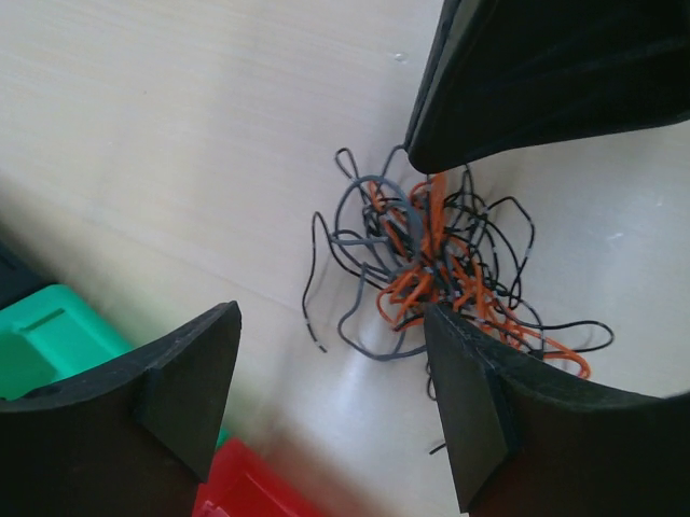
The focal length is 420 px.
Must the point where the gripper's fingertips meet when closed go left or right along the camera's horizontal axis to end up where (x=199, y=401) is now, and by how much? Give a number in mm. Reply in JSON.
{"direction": "left", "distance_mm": 34}

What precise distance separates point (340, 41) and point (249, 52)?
50mm

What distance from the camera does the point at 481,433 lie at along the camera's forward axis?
0.305ft

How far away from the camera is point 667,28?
0.087 meters

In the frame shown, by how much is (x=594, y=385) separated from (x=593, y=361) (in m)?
0.129

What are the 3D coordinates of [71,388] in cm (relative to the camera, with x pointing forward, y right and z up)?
(7.6, -5.1, -2.3)

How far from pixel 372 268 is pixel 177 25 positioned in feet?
0.576

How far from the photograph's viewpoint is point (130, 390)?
7.8 centimetres

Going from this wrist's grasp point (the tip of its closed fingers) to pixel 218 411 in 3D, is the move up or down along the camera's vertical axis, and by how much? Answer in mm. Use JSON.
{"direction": "down", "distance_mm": 29}

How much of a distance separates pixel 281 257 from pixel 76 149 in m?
0.145

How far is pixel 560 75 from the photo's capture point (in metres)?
0.105

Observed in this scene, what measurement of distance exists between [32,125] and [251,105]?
0.468 ft

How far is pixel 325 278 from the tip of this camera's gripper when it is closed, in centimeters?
6.6

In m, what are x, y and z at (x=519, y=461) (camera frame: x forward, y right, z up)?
(0.072, 0.030, -0.034)

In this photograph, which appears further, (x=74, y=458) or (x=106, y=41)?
(x=106, y=41)

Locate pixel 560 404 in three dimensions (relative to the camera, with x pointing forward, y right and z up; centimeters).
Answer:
(6.0, 3.0, -2.0)

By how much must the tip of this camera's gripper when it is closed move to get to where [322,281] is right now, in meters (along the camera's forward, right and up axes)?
(0.066, -0.007, 0.008)

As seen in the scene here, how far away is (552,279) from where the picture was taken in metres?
0.193

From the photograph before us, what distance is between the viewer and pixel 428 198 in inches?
7.62

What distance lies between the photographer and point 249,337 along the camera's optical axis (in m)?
0.223

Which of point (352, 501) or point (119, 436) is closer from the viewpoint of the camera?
point (119, 436)

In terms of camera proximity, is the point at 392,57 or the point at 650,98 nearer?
the point at 650,98

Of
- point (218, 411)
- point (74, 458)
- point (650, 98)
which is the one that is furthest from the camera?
point (218, 411)

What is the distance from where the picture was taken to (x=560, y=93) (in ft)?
0.360

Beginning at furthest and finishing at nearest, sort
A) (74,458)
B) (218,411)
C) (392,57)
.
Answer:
(392,57) > (218,411) > (74,458)

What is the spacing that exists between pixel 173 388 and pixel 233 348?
5.0cm

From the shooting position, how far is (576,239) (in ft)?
0.627
